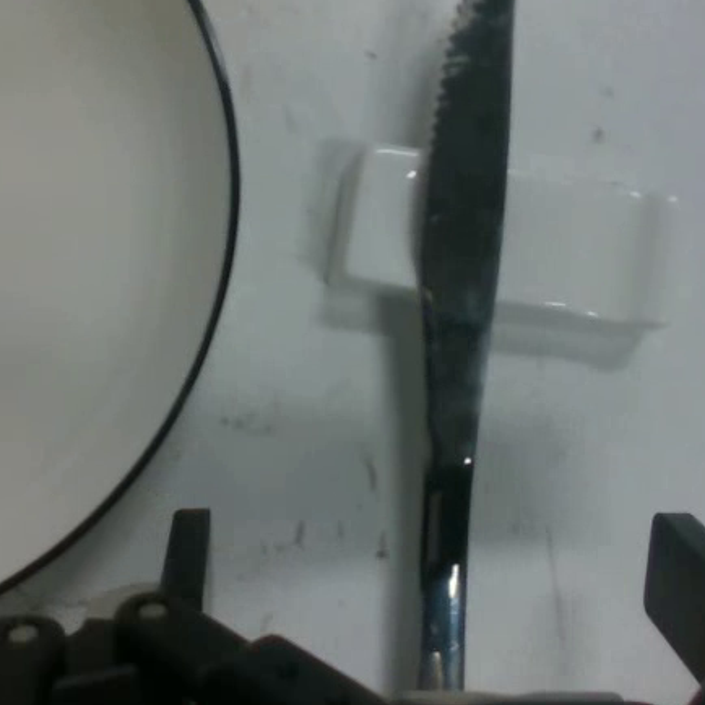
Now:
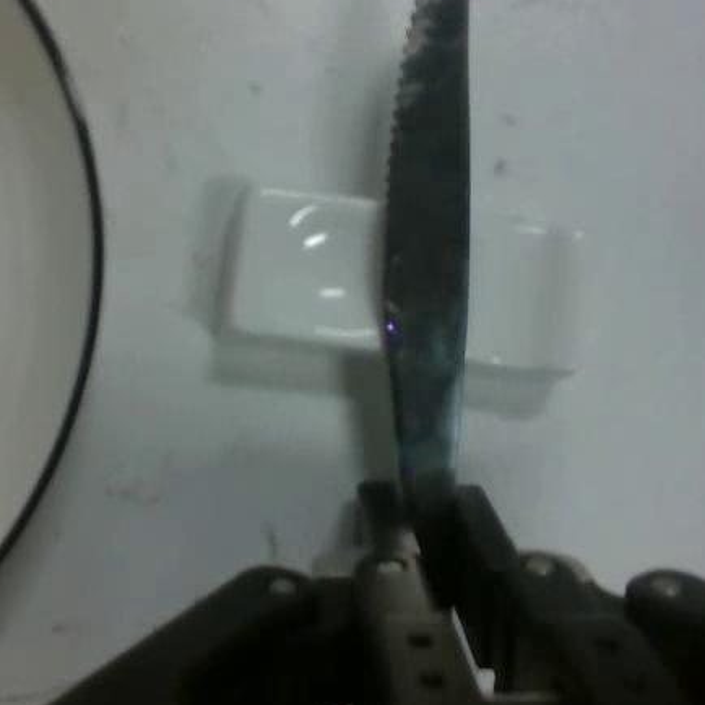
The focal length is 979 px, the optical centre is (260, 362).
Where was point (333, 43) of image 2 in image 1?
[445, 15]
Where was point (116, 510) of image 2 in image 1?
[230, 439]
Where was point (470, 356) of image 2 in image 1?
[562, 309]
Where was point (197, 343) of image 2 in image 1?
[309, 290]
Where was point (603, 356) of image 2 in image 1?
[689, 316]
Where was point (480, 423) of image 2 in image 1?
[569, 373]
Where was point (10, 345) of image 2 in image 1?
[143, 283]
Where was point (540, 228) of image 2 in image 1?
[636, 191]
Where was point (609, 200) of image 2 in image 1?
[701, 170]
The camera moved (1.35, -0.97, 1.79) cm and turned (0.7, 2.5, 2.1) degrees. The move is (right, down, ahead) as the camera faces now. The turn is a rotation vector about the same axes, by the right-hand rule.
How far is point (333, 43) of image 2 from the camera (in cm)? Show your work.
Same point in image 1: (445, 15)
Lens distortion: small
With the camera's turn undone = (445, 15) rotated by (-0.7, -2.5, -2.1) degrees = (388, 25)
Shift in x = 388 - 333 = 55 px
Pixels from centre = 388 - 260 = 128 px
Depth = (focal length * move right - pixels from centre * move ahead) / shift = (979 * 1.35 - 128 * 1.79) / 55 = (1321.65 - 229.12) / 55 = 1092.53 / 55 = 19.9 cm
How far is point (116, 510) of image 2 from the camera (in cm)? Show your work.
Same point in image 1: (230, 439)
Lens distortion: small
With the camera's turn undone = (230, 439) rotated by (-0.7, -2.5, -2.1) degrees = (190, 453)
Shift in x = 190 - 116 = 74 px
Pixels from centre = 190 - 260 = -70 px
Depth = (focal length * move right - pixels from centre * move ahead) / shift = (979 * 1.35 - (-70) * 1.79) / 74 = (1321.65 - (-125.3)) / 74 = 1446.95 / 74 = 19.6 cm
